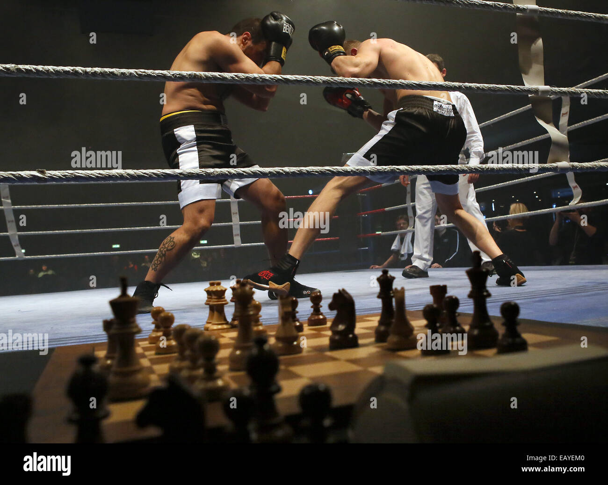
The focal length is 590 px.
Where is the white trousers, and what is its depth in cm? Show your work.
Position in the image: (429, 219)
Edge pixels: (413, 263), (466, 174)
Apparent size = √((466 − 413)² + (263 − 174)²) = 104 px
Physical size ≈ 85.6 cm
Depth = focal length × physical size ÷ apparent size = 590 × 85.6 ÷ 104 = 485.6 cm
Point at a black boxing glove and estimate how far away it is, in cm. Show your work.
Position in the image: (277, 36)
Edge pixels: (277, 11), (278, 62)
Apparent size = √((278 − 277)² + (62 − 11)²) = 51 px
Physical size ≈ 25.3 cm
Depth = focal length × physical size ÷ apparent size = 590 × 25.3 ÷ 51 = 292.7 cm
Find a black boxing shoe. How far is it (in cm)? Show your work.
Position in the image: (275, 276)
Edge pixels: (251, 285), (299, 263)
Apparent size = √((299 − 251)² + (285 − 263)²) = 53 px
Physical size ≈ 26.3 cm
Depth = focal length × physical size ÷ apparent size = 590 × 26.3 ÷ 53 = 292.8 cm
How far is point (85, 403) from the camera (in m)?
1.068
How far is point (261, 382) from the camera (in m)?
1.080
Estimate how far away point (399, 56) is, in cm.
315.9
